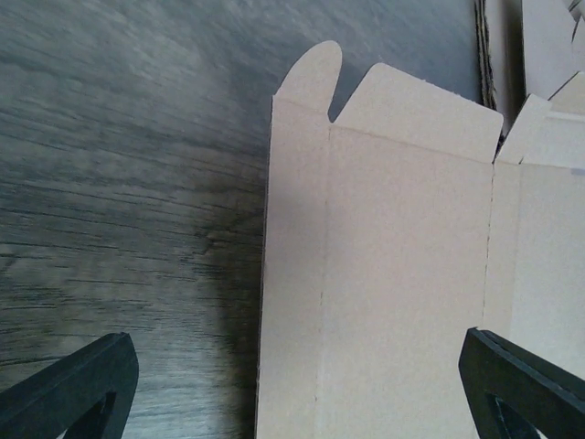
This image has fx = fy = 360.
Is the spot at pixel (x=224, y=265) farther from the camera than the spot at pixel (x=449, y=290), or is it the other way around? Answer: The spot at pixel (x=449, y=290)
Tell me which of the spot at pixel (x=231, y=230) and the spot at pixel (x=345, y=43) is more distant from the lens. Answer: The spot at pixel (x=345, y=43)
The spot at pixel (x=241, y=228) — depth in mm? Answer: Approx. 149 millimetres
Which is the far one, the spot at pixel (x=504, y=282) or the spot at pixel (x=128, y=315)? Answer: The spot at pixel (x=504, y=282)
How far apart, point to point, are the spot at pixel (x=224, y=265) and the spot at pixel (x=231, y=230) in mm? Answer: Approx. 14 millimetres
Find the distance between the spot at pixel (x=504, y=282) and the spot at pixel (x=241, y=228). Report lengths in mm. Answer: Approx. 188 millimetres
